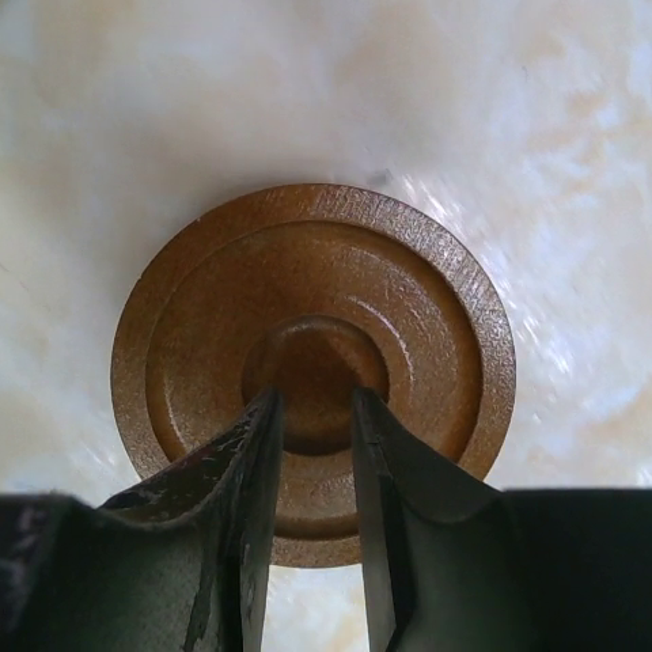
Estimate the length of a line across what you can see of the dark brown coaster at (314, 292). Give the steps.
Physical span ≈ 11.2 cm
Edge pixels: (152, 261), (484, 474)
Span in the image = √((484 − 152)² + (474 − 261)²) = 394 px
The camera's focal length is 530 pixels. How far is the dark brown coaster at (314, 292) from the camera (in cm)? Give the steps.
Distance from the camera = focal length × physical span / span in the image = 530 × 11.2 / 394 = 15.1 cm
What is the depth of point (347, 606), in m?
0.173
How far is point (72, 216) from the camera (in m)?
0.143
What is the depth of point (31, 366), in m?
0.152
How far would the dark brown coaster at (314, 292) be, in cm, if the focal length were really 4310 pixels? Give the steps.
Distance from the camera = focal length × physical span / span in the image = 4310 × 11.2 / 394 = 122.5 cm
